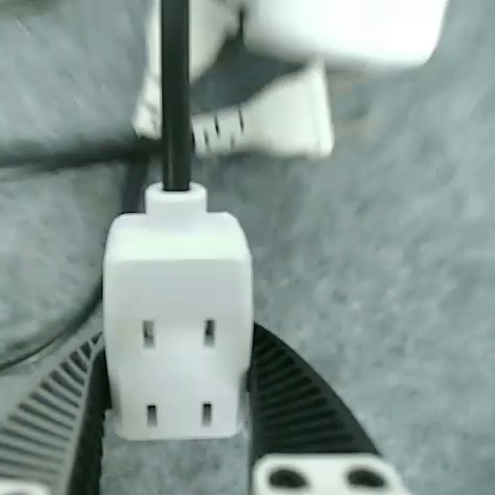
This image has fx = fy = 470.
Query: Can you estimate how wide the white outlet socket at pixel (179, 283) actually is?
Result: The white outlet socket at pixel (179, 283): about 3.1 cm.
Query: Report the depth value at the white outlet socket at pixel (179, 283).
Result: Roughly 9.6 cm from the viewpoint.
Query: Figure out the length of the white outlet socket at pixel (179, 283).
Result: About 5.6 cm.
